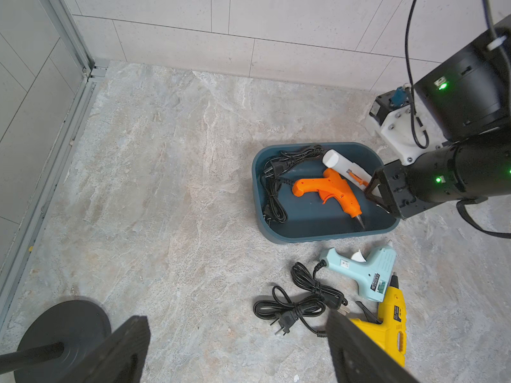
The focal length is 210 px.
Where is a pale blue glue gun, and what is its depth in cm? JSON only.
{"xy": [369, 269], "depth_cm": 34.9}
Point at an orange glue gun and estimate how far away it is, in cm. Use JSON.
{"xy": [326, 191], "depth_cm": 40.4}
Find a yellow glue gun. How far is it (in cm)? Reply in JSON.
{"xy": [392, 318], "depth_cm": 32.3}
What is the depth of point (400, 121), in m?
0.28
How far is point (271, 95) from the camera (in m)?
0.50
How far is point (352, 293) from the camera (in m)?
0.35
